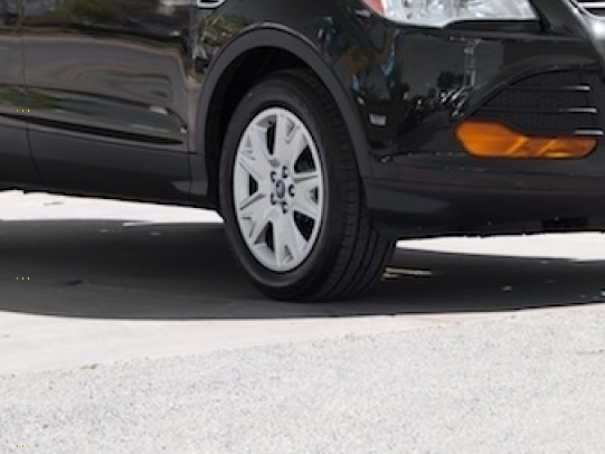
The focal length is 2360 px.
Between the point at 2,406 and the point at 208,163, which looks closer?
the point at 2,406

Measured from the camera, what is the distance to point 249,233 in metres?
7.77

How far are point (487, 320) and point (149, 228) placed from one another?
327 centimetres

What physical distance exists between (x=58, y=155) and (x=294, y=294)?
1.34m

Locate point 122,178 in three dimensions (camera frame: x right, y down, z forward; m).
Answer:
(-0.63, -0.17, 8.28)

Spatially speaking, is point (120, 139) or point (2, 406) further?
point (120, 139)

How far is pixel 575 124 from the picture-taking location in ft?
23.7

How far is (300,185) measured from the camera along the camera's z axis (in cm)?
757

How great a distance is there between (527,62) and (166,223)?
3577 millimetres

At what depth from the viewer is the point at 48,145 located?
28.2 ft

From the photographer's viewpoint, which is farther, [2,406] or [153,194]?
[153,194]

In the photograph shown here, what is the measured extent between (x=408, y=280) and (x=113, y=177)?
1110 millimetres

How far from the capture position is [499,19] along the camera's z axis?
7223mm

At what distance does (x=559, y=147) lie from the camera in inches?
285

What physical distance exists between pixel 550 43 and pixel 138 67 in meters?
1.64

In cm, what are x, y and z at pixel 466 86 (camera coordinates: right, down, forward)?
(50, -43, 721)

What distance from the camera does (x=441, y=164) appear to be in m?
7.28

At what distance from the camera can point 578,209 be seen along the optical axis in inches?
289

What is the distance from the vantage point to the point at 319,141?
24.5 feet

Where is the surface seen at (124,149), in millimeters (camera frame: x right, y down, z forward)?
(-619, -271, 8234)

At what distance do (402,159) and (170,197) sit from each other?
44.7 inches
